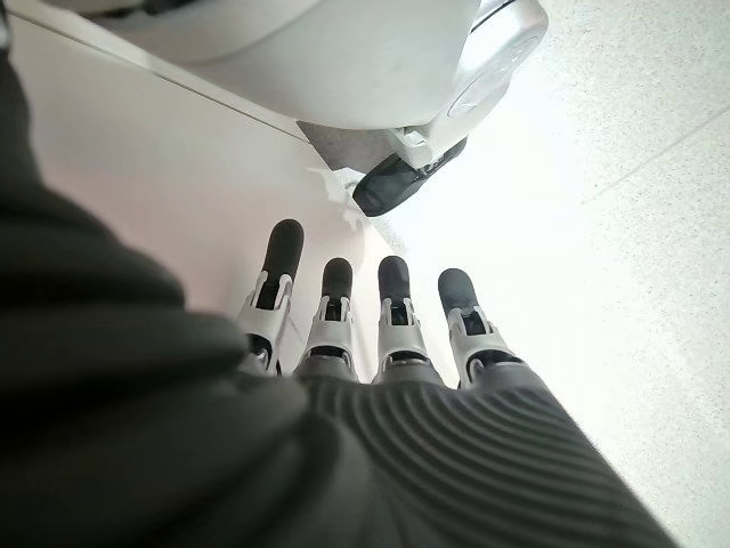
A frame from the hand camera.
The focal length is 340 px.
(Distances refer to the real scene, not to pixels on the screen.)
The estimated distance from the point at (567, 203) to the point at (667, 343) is 0.263 metres.
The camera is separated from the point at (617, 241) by 0.493 metres.
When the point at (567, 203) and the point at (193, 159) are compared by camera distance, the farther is the point at (567, 203).
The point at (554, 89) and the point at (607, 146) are 0.108 metres apart.
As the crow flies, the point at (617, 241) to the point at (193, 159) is 0.579 metres.
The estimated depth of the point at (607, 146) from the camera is 0.471 metres.
